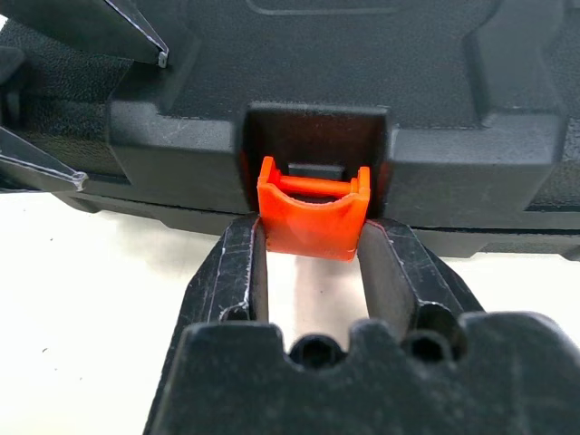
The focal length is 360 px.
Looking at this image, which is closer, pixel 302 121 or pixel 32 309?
pixel 302 121

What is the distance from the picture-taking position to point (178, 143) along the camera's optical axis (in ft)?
0.30

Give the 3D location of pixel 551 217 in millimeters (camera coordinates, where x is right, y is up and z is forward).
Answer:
(73, 0, 97)

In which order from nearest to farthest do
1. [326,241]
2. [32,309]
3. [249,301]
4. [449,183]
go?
[249,301] < [449,183] < [326,241] < [32,309]

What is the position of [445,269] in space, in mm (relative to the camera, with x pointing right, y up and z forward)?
(35, -12, 79)

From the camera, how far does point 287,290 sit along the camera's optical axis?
5.29 inches

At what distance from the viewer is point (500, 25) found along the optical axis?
0.10 metres

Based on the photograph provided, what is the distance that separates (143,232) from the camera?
5.85 inches

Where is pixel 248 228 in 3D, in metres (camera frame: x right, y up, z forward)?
(-0.010, -0.003, 0.099)

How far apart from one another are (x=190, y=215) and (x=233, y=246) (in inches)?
1.38

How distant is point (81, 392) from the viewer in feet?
0.38

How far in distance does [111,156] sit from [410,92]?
85 millimetres

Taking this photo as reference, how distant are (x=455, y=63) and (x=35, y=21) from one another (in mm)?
113

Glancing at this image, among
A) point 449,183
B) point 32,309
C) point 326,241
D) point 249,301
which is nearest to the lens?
point 249,301

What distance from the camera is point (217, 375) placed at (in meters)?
0.05

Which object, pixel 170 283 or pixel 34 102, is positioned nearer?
pixel 34 102

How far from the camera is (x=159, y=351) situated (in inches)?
4.85

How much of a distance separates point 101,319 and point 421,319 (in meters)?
0.12

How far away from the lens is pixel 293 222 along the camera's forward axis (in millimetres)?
104

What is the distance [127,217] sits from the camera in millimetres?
153

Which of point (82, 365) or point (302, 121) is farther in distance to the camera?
point (82, 365)

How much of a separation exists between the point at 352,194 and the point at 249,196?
2.9 centimetres

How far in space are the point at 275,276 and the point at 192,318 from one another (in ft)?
0.25
